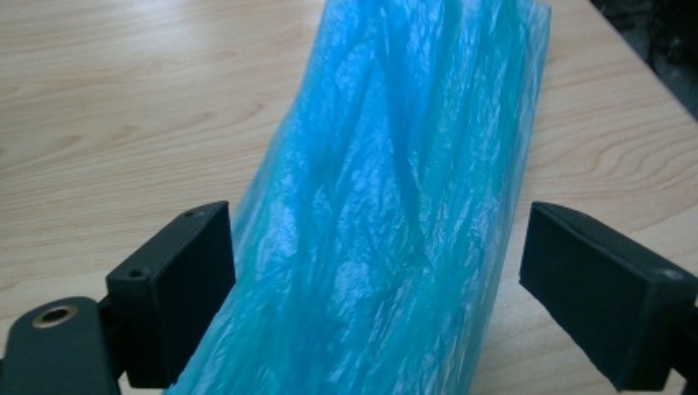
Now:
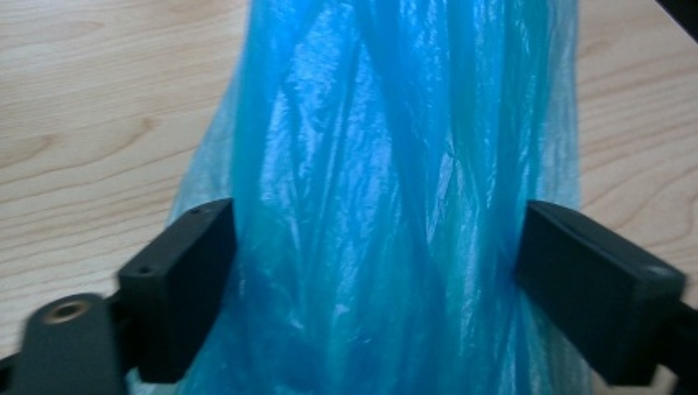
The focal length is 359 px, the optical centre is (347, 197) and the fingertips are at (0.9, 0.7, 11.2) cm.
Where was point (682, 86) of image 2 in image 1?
[614, 83]
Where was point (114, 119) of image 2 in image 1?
[242, 103]
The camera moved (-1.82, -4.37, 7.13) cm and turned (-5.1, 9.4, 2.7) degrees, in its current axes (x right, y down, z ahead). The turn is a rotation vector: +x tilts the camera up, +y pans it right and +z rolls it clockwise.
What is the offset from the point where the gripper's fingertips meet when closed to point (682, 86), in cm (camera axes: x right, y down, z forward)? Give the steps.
In image 1: (614, 83)
Lens distortion: small
With the camera's turn undone = (614, 83) rotated by (5.1, -9.4, -2.7) degrees = (533, 50)
Shift in x = 533 - 682 = -149 px
Pixels from centre = 533 - 347 = 186 px
Depth = (focal length * move right - pixels from centre * move ahead) / shift = (359 * (-1.82) - 186 * 7.13) / (-149) = (-653.38 - 1326.18) / (-149) = -1979.56 / (-149) = 13.3 cm
Right of the camera = (x - centre x) * depth / focal length = (682 - 347) * 13.3 / 359 = 12.4 cm
Down from the camera = (y - centre y) * depth / focal length = (86 - 197) * 13.3 / 359 = -4.1 cm
Offset = (right, down, depth) - fingertips = (12.4, -4.1, 13.3) - (0.9, 0.7, 11.2) = (11.5, -4.8, 2.1) cm
Between the fingers? no
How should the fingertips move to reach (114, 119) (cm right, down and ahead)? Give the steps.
In image 1: (242, 103)
Lens distortion: small
With the camera's turn undone = (242, 103) rotated by (5.1, -9.4, -2.7) degrees = (164, 67)
Shift in y = 67 - 119 = -52 px
Pixels from centre = 67 - 197 = -130 px
Depth = (focal length * move down - pixels from centre * move ahead) / shift = (359 * (-4.37) - (-130) * 7.13) / (-52) = (-1568.83 - (-926.9)) / (-52) = -641.93 / (-52) = 12.3 cm
Right of the camera = (x - centre x) * depth / focal length = (114 - 347) * 12.3 / 359 = -8.0 cm
Down from the camera = (y - centre y) * depth / focal length = (119 - 197) * 12.3 / 359 = -2.7 cm
Offset = (right, down, depth) - fingertips = (-8.0, -2.7, 12.3) - (0.9, 0.7, 11.2) = (-8.9, -3.4, 1.1) cm
Between the fingers? no
